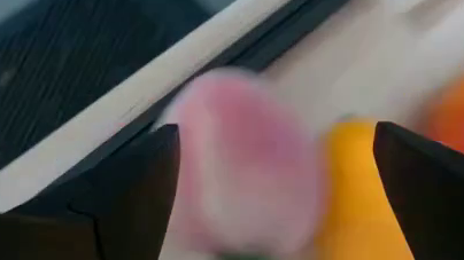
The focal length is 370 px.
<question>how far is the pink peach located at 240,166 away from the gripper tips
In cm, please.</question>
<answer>About 2.6 cm</answer>
